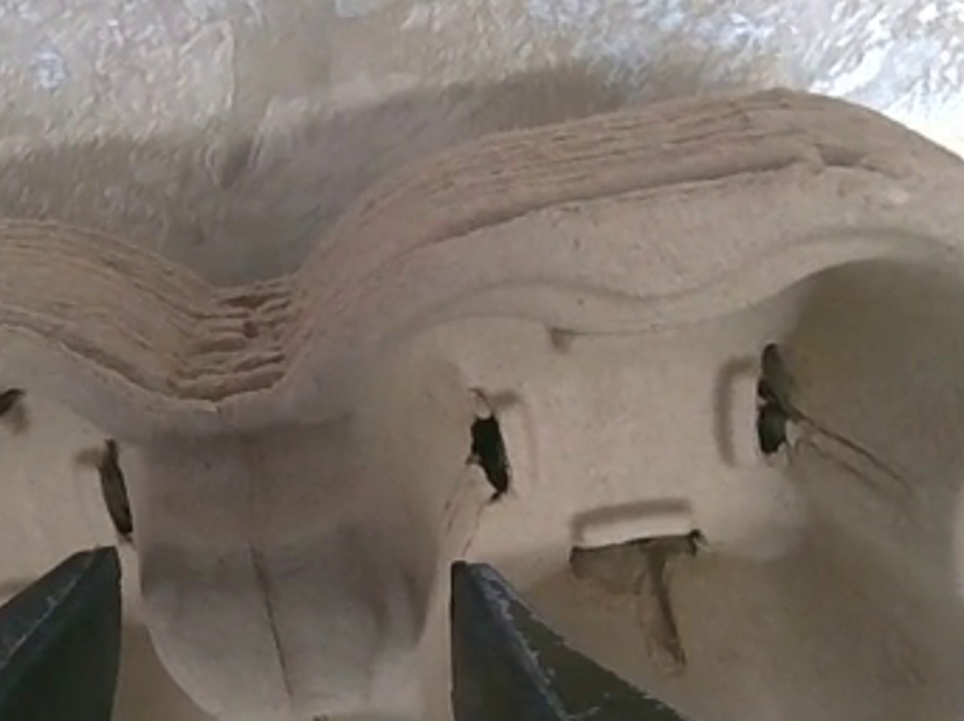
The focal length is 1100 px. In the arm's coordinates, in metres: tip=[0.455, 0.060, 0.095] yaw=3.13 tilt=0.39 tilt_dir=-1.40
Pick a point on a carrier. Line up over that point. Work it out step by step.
Carrier: pixel (776, 266)
Going straight down, the gripper lands at: (281, 567)
Gap right in the image ≈ 0.057 m
Gap up in the image ≈ 0.045 m
Image right, in the arm's axes = (cos(yaw), sin(yaw)) = (cos(3.13), sin(3.13)) = (-1.000, 0.012)
Image up, in the arm's axes = (-sin(yaw), cos(yaw)) = (-0.012, -1.000)
Move = gap right * image right + gap up * image up = 0.057 * (-1.000, 0.012) + 0.045 * (-0.012, -1.000) = (-0.058, -0.044) m
New position = tip + move = (0.455, 0.060) + (-0.058, -0.044) = (0.397, 0.016) m
Length of the move = sqrt((-0.058)^2 + (-0.044)^2) = 0.073 m
Lined up to begin with (within 0.02 m)? 0.073 >= 0.02, so no
